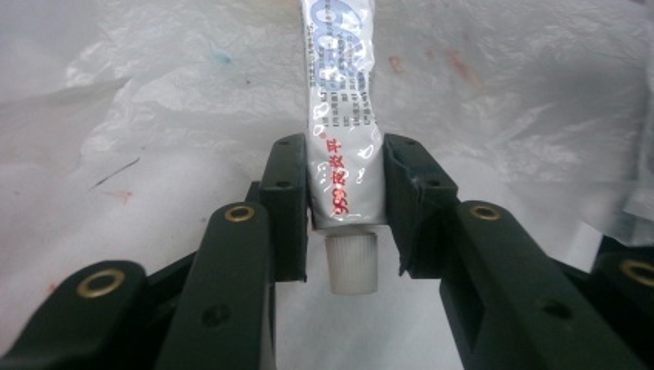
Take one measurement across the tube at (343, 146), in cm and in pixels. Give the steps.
Actual size ≈ 2.0 cm
Endpoints: (308, 148), (382, 144)
Size in pixels = √((382 - 308)² + (148 - 144)²) = 74 px
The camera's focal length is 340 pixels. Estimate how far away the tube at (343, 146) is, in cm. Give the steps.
Depth = focal length · actual size / size in pixels = 340 · 2.0 / 74 = 9.2 cm
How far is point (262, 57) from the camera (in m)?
0.196
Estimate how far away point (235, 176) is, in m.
0.161
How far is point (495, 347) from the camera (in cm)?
5.2
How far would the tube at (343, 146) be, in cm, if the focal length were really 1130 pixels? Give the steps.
Depth = focal length · actual size / size in pixels = 1130 · 2.0 / 74 = 30.5 cm
